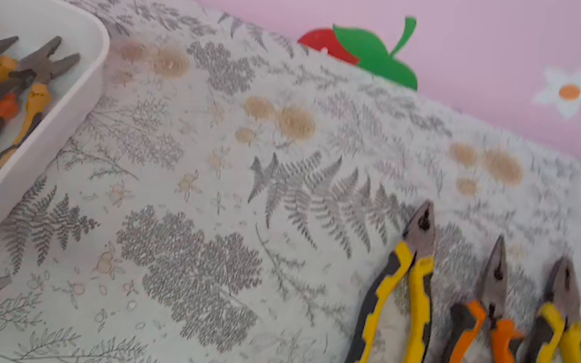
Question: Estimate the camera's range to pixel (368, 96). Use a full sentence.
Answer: In camera coordinates, pixel (368, 96) has a depth of 56.2 cm.

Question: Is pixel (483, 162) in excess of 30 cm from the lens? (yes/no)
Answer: Yes.

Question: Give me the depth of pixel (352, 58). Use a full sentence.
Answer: Seen from the camera, pixel (352, 58) lies at a depth of 61.2 cm.

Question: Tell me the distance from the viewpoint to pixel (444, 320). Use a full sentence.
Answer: The estimated depth of pixel (444, 320) from the camera is 43.5 cm.

